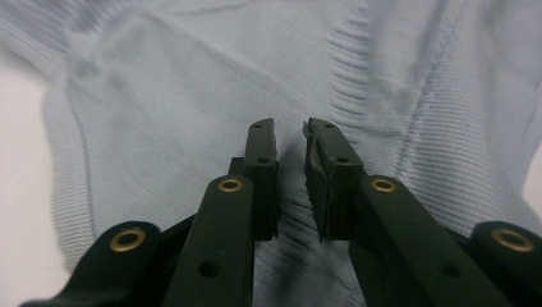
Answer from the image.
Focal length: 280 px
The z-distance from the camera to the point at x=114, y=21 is 15.0 centimetres.
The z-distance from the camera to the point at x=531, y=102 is 12.6 centimetres.
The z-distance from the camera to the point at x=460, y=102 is 9.8 centimetres.
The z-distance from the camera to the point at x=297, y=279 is 8.9 centimetres.
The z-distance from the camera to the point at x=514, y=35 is 13.6 centimetres.
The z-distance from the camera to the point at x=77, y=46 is 14.9 centimetres.
